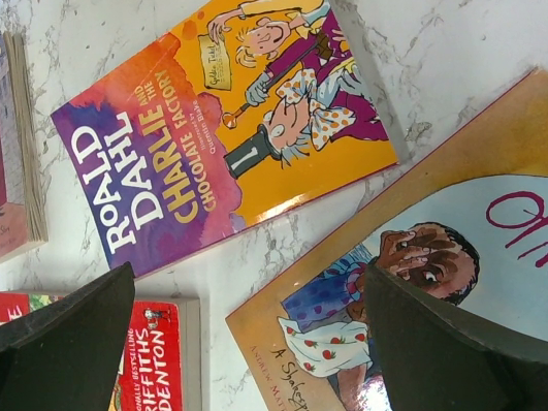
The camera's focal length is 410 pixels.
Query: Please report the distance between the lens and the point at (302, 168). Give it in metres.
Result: 0.210 metres
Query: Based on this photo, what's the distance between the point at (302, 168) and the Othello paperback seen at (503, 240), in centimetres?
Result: 9.6 centimetres
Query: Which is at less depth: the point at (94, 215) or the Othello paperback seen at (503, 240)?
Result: The Othello paperback seen at (503, 240)
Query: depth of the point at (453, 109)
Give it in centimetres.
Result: 19.3 centimetres
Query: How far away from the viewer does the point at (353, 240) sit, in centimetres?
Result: 20.3 centimetres
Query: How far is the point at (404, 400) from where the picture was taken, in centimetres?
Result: 11.0 centimetres
